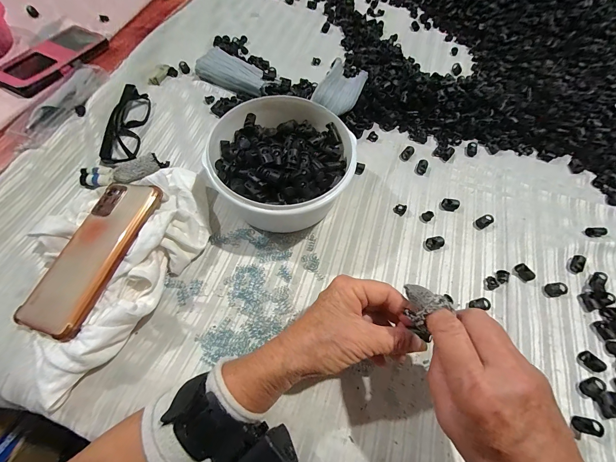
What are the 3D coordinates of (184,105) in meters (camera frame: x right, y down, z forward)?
(-0.187, -0.191, 0.425)

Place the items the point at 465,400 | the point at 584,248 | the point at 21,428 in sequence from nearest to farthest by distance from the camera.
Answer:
the point at 465,400 < the point at 584,248 < the point at 21,428

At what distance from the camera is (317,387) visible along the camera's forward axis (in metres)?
0.268

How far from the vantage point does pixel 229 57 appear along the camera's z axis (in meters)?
0.448

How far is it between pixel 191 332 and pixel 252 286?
74 millimetres

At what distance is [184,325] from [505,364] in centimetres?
27.3

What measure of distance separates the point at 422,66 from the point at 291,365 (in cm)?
54.4

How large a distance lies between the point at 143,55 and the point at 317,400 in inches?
22.76

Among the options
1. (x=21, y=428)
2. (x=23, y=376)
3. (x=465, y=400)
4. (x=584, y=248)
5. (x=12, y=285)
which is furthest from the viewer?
(x=21, y=428)

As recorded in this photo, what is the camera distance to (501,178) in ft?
1.296

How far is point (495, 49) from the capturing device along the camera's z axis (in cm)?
51.5

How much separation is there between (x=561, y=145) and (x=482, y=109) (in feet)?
0.410

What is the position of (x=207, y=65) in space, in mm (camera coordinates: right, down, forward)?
(-158, -259, 438)

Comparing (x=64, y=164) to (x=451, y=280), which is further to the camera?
(x=64, y=164)

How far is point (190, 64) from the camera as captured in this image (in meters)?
0.462

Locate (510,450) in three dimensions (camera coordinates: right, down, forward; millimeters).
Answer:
(113, 122, 155)

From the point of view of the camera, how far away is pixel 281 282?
312 millimetres

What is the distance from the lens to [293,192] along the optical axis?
284 mm

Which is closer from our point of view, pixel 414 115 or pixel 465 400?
pixel 465 400

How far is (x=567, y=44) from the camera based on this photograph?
0.509 m

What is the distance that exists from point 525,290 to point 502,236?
0.232 feet

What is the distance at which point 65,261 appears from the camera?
283 millimetres

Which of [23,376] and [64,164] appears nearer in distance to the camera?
[23,376]
